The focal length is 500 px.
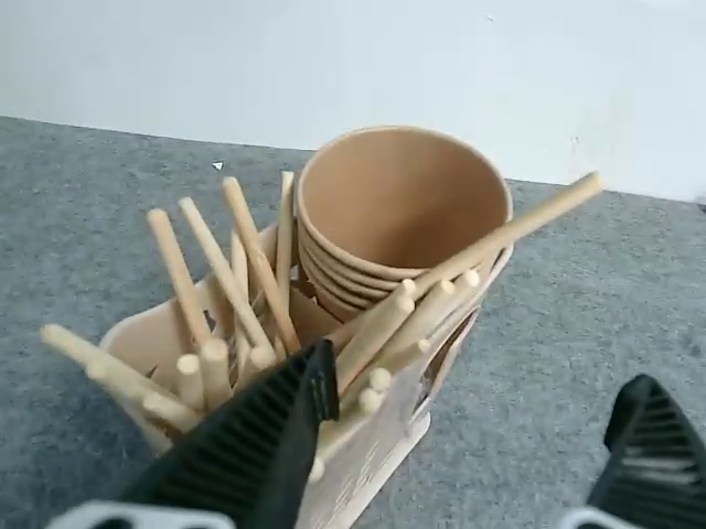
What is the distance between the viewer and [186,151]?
415 millimetres

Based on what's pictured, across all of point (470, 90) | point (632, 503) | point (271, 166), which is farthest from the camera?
point (470, 90)

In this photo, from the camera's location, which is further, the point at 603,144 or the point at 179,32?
the point at 603,144

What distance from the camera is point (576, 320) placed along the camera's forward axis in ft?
1.13

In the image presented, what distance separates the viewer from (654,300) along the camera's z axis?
365mm

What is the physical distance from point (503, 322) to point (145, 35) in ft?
1.33

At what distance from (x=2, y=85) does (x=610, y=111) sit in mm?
567

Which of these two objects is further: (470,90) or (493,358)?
(470,90)

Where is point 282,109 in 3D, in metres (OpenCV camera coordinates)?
(-0.081, -0.155, 0.493)

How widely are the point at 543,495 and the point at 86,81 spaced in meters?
0.51

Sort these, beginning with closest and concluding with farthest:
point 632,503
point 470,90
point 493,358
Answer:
point 632,503 → point 493,358 → point 470,90

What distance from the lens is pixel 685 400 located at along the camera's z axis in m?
0.31

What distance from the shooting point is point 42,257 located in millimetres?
327

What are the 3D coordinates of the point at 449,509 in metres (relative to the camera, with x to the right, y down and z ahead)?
(0.043, 0.124, 0.254)

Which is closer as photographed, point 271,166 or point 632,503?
point 632,503

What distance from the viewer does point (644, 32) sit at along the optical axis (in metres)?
0.42

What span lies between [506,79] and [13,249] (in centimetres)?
42.0

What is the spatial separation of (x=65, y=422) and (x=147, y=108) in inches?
11.77

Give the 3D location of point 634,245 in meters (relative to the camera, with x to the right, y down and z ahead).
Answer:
(0.217, -0.017, 0.402)

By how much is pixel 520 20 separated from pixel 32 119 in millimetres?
425

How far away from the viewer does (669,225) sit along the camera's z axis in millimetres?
423

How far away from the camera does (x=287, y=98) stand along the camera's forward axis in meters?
0.49

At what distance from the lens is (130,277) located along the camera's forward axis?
32.5 centimetres
